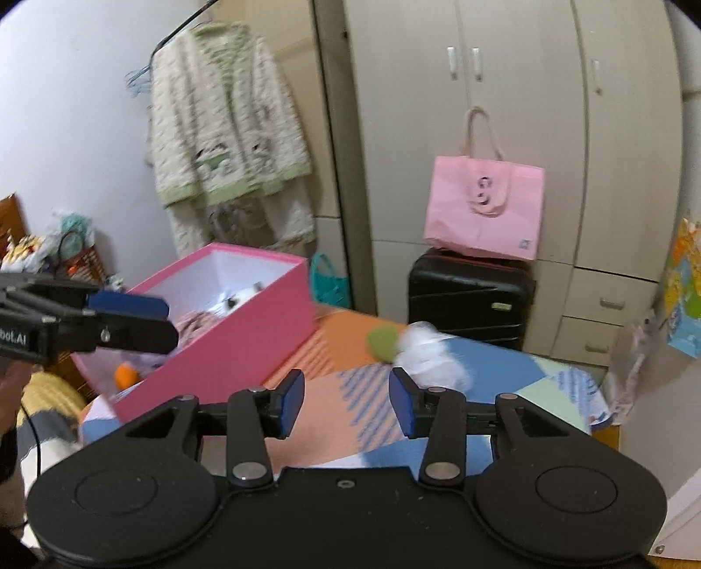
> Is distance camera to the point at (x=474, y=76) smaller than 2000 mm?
Yep
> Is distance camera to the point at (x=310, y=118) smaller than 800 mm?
Nope
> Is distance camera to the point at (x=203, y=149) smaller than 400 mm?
Nope
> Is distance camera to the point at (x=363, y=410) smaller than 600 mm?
Yep
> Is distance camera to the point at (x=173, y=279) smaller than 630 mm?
Yep
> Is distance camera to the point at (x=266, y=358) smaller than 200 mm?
Nope
